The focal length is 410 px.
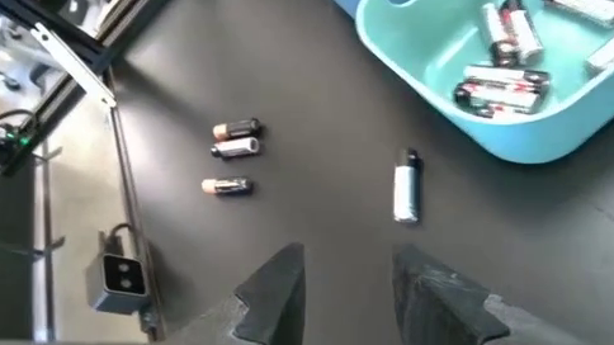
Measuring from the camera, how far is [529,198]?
0.774ft

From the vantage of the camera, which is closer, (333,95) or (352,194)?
(352,194)

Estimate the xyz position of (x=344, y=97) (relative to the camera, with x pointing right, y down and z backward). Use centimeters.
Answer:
(3.1, -6.2, -34.8)

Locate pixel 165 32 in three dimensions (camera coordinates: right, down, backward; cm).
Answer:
(-20.1, -19.9, -59.5)

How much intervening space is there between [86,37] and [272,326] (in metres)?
0.696

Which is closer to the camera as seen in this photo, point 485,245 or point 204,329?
point 204,329

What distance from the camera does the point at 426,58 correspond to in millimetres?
299

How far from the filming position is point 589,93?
0.166m

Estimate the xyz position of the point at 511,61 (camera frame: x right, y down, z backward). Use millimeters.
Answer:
(129, -70, -263)

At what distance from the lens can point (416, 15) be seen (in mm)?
280

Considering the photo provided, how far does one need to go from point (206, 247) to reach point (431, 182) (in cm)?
20.8

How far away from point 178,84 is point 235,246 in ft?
0.846

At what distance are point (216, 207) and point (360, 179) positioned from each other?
149mm

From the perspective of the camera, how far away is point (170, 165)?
17.89 inches

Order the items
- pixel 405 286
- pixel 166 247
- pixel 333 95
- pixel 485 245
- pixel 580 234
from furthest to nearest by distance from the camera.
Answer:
1. pixel 166 247
2. pixel 333 95
3. pixel 485 245
4. pixel 580 234
5. pixel 405 286

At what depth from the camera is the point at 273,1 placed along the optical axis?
18.45 inches

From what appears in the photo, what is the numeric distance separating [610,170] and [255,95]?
0.301 m

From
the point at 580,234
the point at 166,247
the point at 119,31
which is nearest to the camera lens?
the point at 580,234

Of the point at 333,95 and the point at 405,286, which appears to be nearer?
the point at 405,286

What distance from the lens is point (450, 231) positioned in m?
0.253

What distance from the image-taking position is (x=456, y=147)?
274 mm

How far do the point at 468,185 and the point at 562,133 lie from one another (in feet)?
0.237

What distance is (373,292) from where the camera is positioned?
265 millimetres
